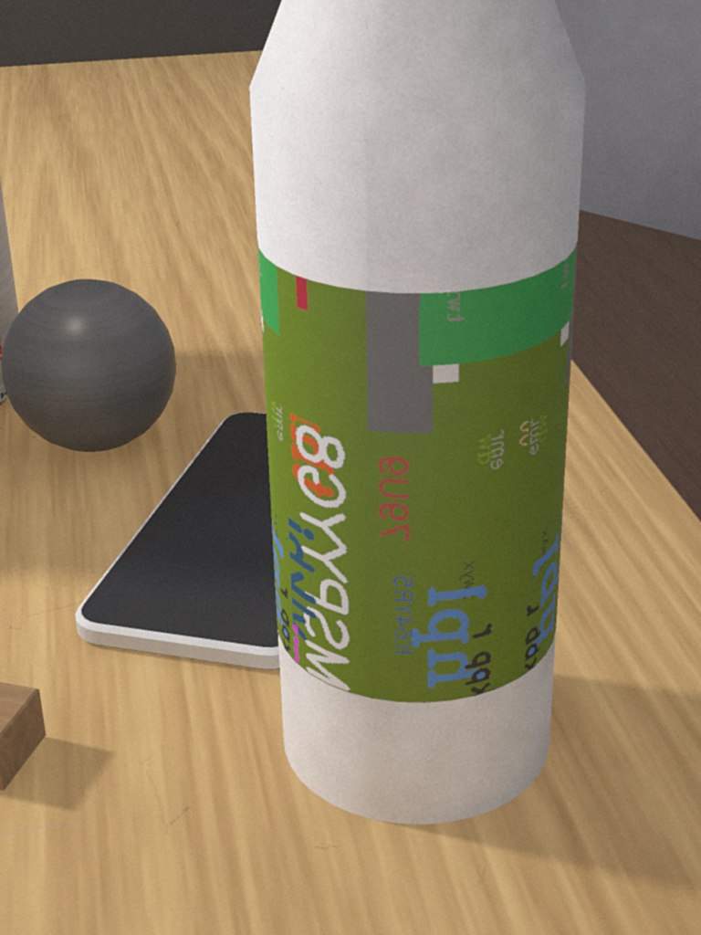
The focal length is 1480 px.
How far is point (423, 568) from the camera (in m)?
0.35
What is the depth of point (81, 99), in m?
1.07
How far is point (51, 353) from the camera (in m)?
0.54
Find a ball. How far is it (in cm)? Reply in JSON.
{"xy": [88, 365], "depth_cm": 54.1}
